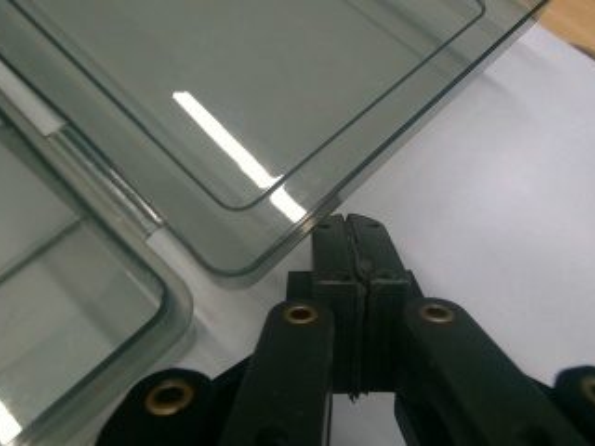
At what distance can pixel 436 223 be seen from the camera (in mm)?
122

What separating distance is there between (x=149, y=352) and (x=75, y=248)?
44mm

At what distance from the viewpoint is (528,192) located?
12.9 cm

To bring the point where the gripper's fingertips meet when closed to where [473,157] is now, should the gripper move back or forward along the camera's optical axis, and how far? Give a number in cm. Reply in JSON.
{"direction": "forward", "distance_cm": 2.1}

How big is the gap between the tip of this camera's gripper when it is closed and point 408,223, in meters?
0.024

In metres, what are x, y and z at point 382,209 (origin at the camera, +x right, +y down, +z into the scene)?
(0.026, -0.004, 0.123)

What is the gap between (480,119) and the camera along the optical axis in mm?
140

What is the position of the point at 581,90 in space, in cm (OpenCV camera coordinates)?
(10.8, -5.1, 14.9)

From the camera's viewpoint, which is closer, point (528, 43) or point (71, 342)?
point (71, 342)

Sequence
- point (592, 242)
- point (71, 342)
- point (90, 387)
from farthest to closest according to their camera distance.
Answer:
point (592, 242)
point (71, 342)
point (90, 387)

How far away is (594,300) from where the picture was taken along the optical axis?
116mm

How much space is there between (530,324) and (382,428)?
5.9cm

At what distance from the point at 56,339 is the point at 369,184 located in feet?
0.310

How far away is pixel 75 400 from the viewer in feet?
0.261

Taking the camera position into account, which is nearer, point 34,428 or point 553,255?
point 34,428

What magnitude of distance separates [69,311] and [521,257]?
0.127 m

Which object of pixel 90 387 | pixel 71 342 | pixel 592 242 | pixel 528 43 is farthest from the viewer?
pixel 528 43

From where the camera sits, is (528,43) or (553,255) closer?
(553,255)

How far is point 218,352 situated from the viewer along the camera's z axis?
9.5 centimetres

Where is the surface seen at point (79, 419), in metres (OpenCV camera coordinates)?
(-0.042, 0.038, 0.078)

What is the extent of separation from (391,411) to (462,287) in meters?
0.048

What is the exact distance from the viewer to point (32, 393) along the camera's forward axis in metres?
0.096

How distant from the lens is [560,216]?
126 millimetres

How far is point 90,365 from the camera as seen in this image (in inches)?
3.37

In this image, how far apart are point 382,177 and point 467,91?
5.1 cm

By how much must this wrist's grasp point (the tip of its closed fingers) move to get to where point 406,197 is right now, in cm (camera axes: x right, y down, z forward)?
(2.2, -1.4, 1.3)

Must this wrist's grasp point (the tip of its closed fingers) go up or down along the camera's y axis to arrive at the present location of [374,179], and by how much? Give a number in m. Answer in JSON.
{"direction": "up", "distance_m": 0.020}
